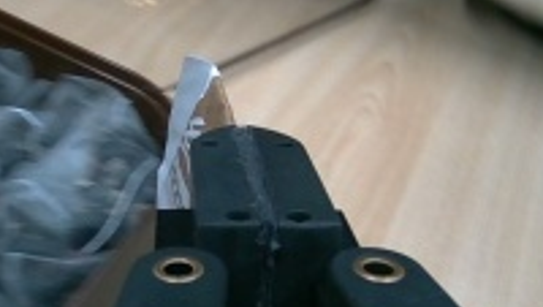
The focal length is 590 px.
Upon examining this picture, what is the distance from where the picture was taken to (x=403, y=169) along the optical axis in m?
0.300

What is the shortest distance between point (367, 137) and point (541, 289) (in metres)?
0.106

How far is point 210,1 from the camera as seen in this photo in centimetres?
37.9

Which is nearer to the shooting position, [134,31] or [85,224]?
[85,224]

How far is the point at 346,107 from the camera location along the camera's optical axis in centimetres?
32.6

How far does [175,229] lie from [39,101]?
14.0cm

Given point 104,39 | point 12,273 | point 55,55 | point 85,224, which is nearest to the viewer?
point 12,273

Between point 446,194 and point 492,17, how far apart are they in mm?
188

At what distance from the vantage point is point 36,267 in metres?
0.153

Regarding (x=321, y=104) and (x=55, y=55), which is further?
(x=321, y=104)

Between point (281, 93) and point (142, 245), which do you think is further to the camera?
point (281, 93)

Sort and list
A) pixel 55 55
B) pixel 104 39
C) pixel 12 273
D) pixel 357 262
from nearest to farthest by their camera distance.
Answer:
1. pixel 357 262
2. pixel 12 273
3. pixel 55 55
4. pixel 104 39

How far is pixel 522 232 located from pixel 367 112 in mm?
96

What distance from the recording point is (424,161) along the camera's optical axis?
0.308 metres

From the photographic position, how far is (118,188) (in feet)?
0.603

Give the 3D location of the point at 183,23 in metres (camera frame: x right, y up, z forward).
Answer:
(-0.054, 0.078, 0.355)

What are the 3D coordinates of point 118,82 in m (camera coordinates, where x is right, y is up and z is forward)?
(-0.056, 0.025, 0.210)

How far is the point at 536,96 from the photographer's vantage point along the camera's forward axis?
0.371 meters

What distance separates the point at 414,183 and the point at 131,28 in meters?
0.179

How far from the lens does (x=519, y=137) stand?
33.9 centimetres

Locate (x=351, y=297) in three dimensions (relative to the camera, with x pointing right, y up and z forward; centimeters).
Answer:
(1.0, -1.8, 7.4)

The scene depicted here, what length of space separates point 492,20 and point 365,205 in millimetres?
216

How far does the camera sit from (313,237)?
8.7cm
